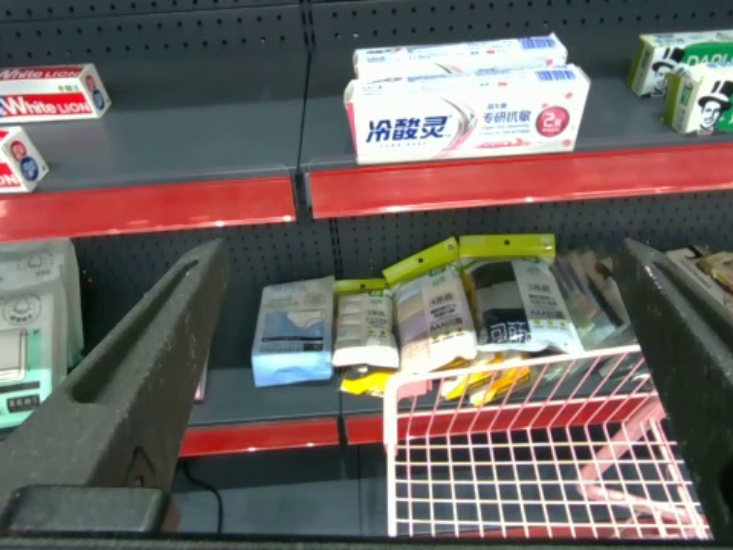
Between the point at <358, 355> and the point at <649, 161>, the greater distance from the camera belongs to the point at <358, 355>.
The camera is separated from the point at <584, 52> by 595 mm.
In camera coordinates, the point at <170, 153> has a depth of 460 mm.
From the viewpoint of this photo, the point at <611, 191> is 438 mm away.
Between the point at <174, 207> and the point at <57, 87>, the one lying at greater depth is the point at <57, 87>.
